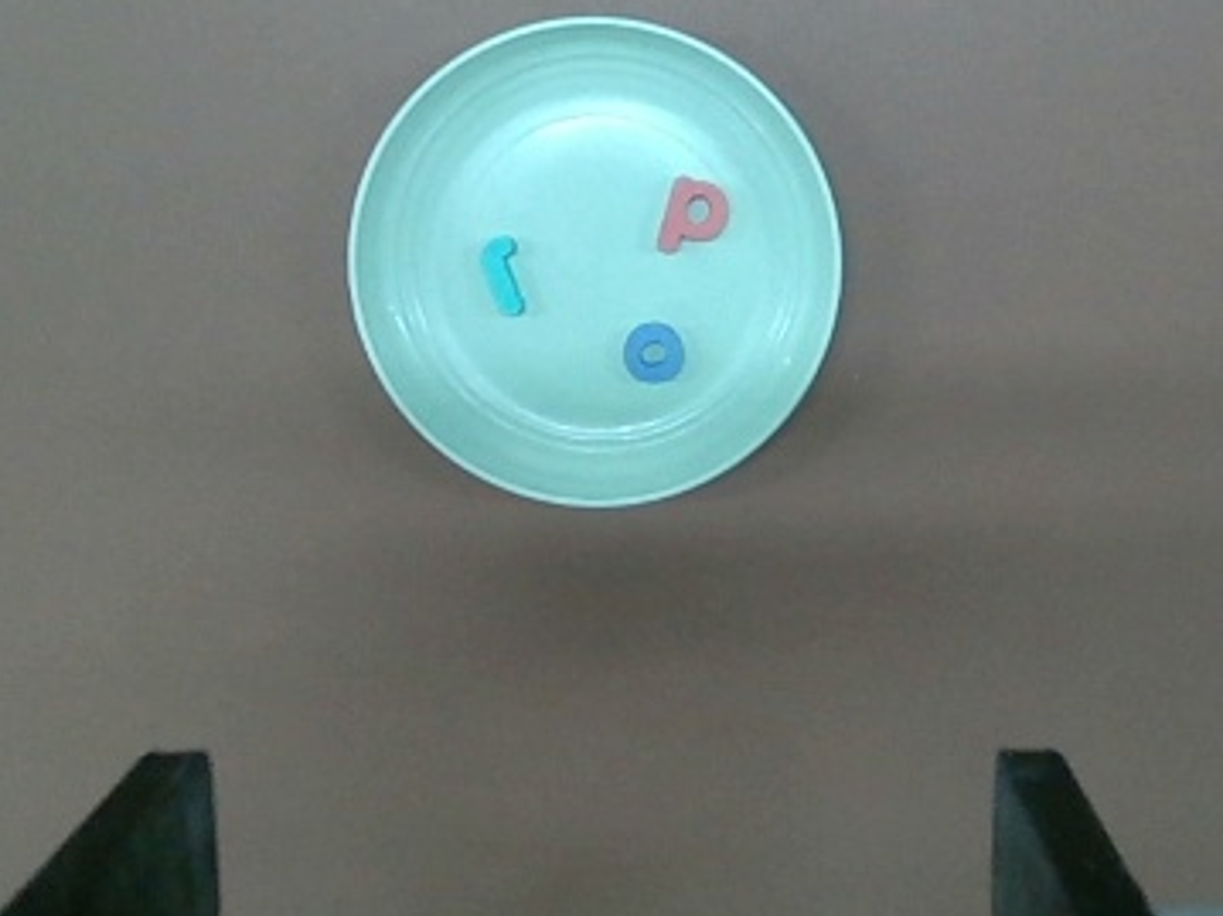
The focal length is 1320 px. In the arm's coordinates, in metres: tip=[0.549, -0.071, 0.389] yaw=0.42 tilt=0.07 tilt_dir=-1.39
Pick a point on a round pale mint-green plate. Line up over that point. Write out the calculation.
Round pale mint-green plate: at (556, 131)
Where the gripper would land: (684, 281)
Gap right in the picture: about -0.051 m
Gap up in the picture: about 0.063 m
Picture right, in the arm's axes = (cos(yaw), sin(yaw)) = (cos(0.42), sin(0.42)) = (0.913, 0.408)
Picture up, in the arm's axes = (-sin(yaw), cos(yaw)) = (-0.408, 0.913)
Move = gap right * picture right + gap up * picture up = -0.051 * (0.913, 0.408) + 0.063 * (-0.408, 0.913) = (-0.072, 0.037) m
New position = tip + move = (0.549, -0.071) + (-0.072, 0.037) = (0.477, -0.034) m
Length of the move = sqrt((-0.072)^2 + 0.037^2) = 0.081 m
Already lined up (within 0.02 m)? 0.081 >= 0.02, so no
